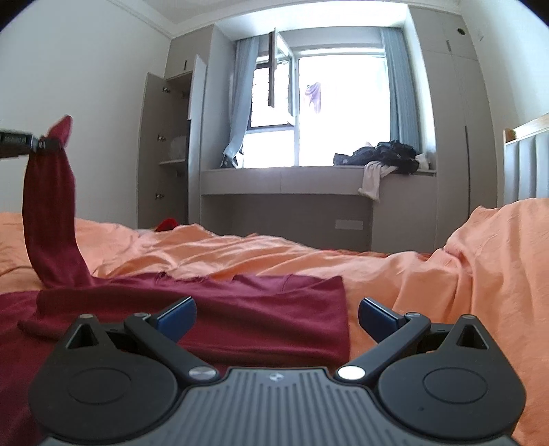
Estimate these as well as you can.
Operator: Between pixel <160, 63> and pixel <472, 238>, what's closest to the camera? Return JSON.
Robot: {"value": "pixel <472, 238>"}
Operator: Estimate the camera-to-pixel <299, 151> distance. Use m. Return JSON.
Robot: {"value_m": 2.44}
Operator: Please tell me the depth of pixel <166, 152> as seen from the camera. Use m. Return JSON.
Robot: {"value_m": 2.27}
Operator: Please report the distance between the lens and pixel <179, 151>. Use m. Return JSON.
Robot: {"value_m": 2.27}
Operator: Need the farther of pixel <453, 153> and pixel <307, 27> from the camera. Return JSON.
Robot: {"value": "pixel <307, 27>"}
